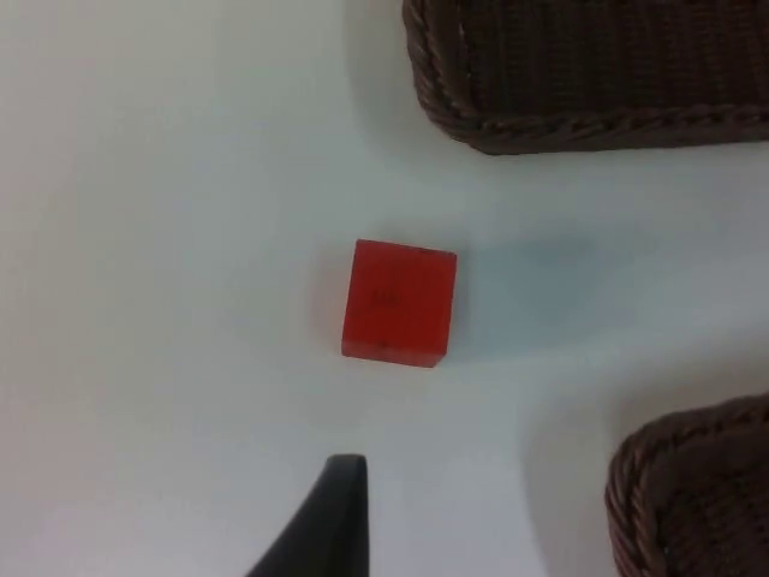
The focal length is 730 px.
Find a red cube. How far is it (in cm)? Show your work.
Location: (399, 302)
Edge pixels: (391, 361), (408, 245)
Size in the image = √((408 − 391)² + (361 − 245)²) = 117 px
Actual size ≈ 5.8 cm
Distance = focal length × actual size / size in the image = 730 × 5.8 / 117 = 36.2 cm
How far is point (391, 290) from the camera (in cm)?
33.9
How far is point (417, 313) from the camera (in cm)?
33.8
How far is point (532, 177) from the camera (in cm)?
41.1
